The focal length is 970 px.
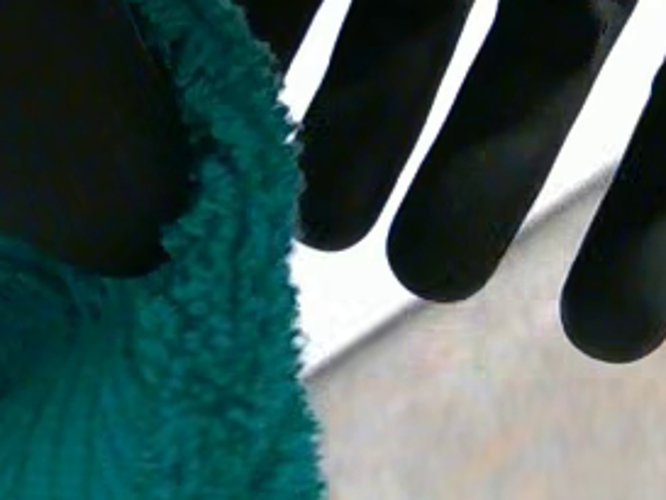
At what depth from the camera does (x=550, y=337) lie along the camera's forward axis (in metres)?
0.934

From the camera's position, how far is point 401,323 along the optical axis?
3.375ft

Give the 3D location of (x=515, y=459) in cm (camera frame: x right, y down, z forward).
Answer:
(16.1, 18.5, 83.8)

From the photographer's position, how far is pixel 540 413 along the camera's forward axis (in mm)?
869

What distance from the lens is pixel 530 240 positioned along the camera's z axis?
41.38 inches

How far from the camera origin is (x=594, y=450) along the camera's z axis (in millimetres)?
817

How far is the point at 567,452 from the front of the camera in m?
0.825

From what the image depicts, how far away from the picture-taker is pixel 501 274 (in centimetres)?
102.7

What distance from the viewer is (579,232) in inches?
40.60

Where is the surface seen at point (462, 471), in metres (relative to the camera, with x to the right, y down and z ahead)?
(0.116, 0.199, 0.850)

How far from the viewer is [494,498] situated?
817 mm

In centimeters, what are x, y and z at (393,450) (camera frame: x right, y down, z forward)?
(5.8, 19.0, 90.0)
